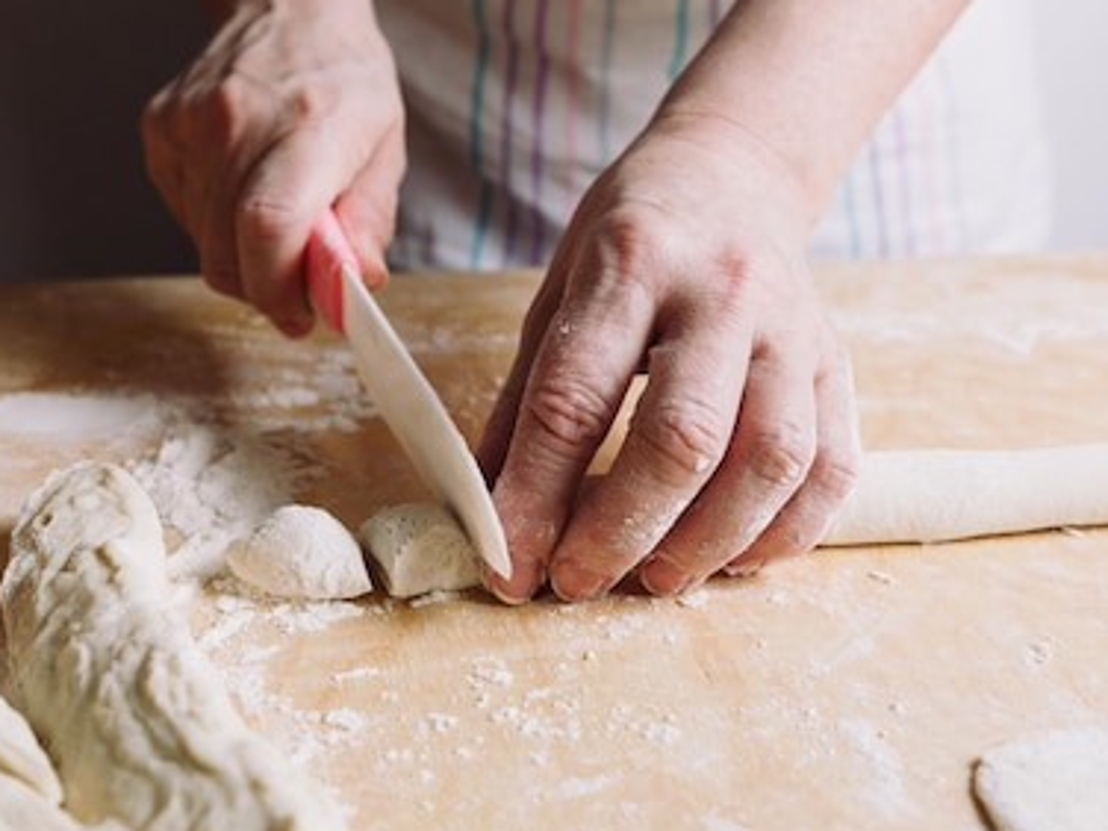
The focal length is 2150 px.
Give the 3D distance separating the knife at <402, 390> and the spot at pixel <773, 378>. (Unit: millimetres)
118 millimetres
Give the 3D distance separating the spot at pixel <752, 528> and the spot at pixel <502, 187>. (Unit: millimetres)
377 millimetres
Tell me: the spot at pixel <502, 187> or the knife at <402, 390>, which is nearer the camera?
the knife at <402, 390>
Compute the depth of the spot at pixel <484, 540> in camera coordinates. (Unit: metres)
0.604 metres
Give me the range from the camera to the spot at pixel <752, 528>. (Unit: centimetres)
60.4 centimetres
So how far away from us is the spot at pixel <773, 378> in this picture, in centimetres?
60.8 centimetres
